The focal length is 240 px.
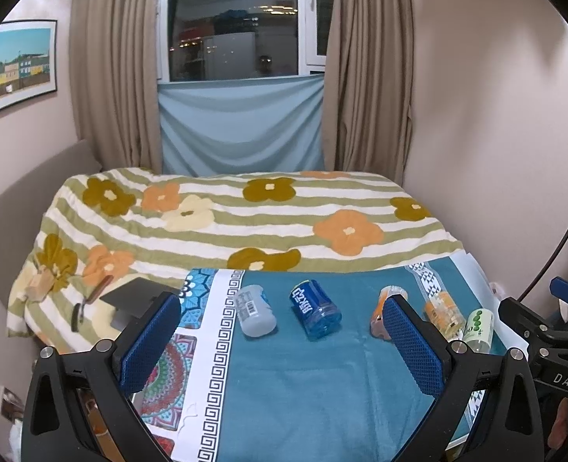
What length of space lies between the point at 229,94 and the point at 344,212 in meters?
1.022

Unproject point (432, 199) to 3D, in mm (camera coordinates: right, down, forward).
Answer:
(845, -174, 1185)

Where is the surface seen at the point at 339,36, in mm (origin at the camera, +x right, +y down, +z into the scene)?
(316, -1099, 1017)

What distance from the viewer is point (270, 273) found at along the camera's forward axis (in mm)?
525

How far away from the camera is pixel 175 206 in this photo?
3.574ft

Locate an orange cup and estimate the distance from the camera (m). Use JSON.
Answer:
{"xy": [376, 317], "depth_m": 0.366}

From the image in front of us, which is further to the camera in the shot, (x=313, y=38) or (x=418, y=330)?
(x=313, y=38)

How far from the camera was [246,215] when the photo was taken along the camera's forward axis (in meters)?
1.021

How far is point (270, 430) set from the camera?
0.255m

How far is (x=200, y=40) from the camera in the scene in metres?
1.118

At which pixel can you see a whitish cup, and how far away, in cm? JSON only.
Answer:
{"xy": [254, 310], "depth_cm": 37.0}

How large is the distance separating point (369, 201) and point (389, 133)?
636mm

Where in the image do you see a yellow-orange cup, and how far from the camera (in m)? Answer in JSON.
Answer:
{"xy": [444, 315], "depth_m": 0.347}

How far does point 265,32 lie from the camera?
1.142 metres

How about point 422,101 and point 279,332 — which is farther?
point 422,101

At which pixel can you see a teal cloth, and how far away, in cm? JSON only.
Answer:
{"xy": [304, 386], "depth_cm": 31.5}

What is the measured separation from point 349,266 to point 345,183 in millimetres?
604

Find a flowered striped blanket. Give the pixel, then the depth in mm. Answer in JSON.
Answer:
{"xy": [222, 221], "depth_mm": 991}

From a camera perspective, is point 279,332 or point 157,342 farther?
point 279,332

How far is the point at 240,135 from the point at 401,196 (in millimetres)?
1058

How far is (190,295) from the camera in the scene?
46.1cm

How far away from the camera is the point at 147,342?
7.4cm

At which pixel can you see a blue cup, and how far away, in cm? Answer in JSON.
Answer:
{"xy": [315, 310], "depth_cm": 36.9}
